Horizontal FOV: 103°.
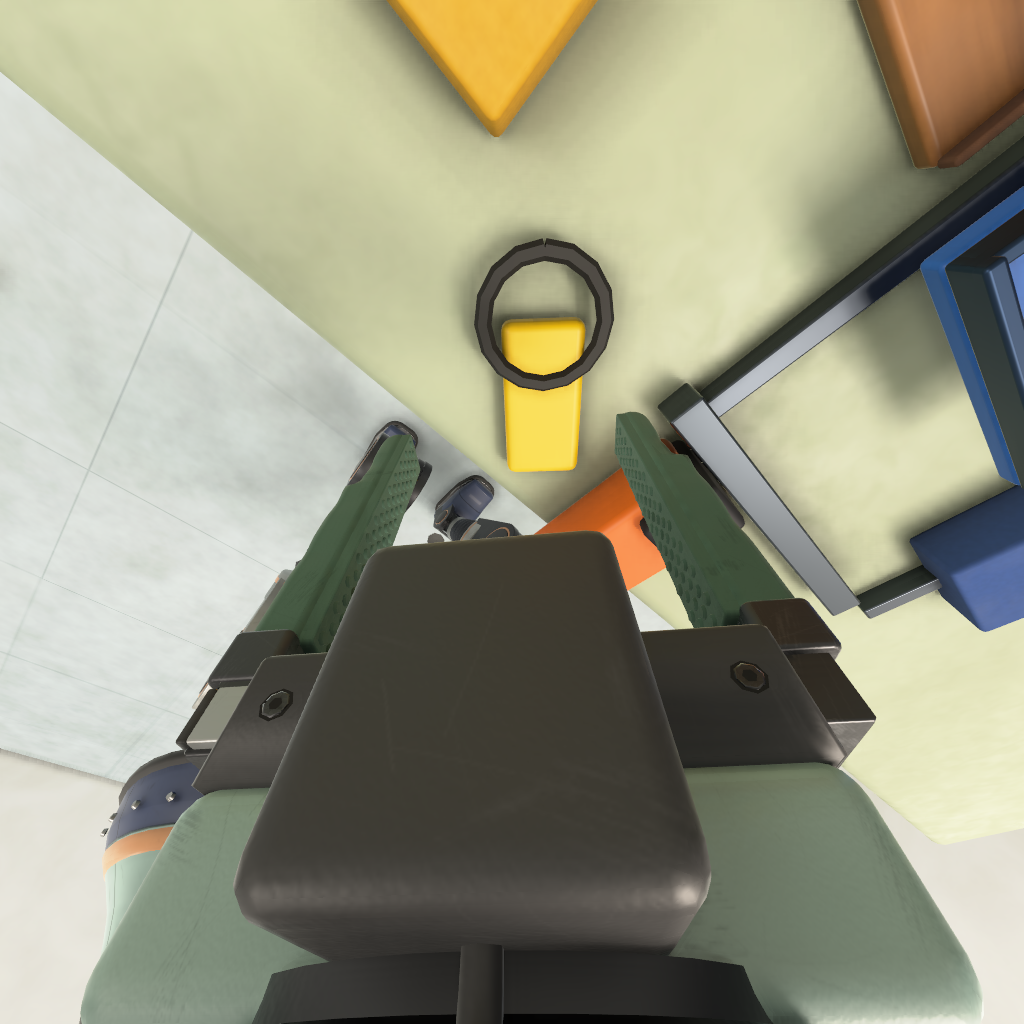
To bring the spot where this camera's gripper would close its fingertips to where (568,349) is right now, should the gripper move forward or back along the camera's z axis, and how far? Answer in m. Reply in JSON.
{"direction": "forward", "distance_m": 0.075}

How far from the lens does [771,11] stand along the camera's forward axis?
0.177 metres

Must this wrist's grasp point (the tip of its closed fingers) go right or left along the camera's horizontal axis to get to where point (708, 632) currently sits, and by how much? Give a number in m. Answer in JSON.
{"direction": "right", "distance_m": 0.029}

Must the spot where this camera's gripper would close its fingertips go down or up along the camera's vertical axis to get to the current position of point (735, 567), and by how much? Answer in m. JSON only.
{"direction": "down", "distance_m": 0.040}

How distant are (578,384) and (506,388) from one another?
0.045 meters

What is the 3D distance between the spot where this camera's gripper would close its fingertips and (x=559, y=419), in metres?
0.110

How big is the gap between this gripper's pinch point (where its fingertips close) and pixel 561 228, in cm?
14.1

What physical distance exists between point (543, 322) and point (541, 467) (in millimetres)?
94

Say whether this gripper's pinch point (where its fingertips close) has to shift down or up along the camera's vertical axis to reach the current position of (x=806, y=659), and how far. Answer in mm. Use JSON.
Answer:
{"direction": "down", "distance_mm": 53}

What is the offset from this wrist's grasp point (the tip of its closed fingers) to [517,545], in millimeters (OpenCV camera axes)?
(0, 32, -117)

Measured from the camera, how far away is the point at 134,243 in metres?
0.847

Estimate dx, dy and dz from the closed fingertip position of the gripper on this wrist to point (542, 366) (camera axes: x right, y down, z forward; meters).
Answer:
(0.018, -0.060, 0.081)

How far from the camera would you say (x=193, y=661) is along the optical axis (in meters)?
1.680

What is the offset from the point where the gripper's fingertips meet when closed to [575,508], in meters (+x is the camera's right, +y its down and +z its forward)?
(0.048, 0.025, 0.149)

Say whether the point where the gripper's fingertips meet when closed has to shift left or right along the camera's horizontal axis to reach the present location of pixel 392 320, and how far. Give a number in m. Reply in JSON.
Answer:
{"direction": "left", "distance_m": 0.074}

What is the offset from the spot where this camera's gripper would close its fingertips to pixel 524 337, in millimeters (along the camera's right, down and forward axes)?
(6, -74, 72)

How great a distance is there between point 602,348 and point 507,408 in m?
0.068

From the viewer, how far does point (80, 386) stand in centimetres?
102.0

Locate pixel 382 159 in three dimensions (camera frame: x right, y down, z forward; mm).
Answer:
(-65, -178, 206)

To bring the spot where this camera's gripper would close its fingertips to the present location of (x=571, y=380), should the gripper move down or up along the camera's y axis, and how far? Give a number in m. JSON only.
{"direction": "up", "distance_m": 0.052}
